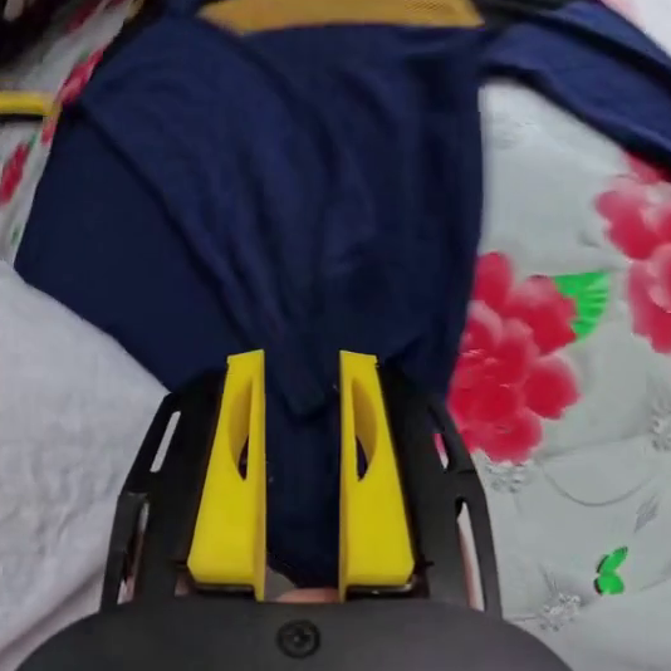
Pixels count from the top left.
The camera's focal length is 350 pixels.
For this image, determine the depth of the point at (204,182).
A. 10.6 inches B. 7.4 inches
A
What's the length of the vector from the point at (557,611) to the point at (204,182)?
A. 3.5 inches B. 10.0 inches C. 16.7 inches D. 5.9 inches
C
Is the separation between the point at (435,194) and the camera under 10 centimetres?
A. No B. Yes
A
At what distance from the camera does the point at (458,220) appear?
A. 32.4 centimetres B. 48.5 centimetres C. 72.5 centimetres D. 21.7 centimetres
D
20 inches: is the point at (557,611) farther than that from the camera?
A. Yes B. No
B
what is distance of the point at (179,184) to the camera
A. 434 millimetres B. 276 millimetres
B
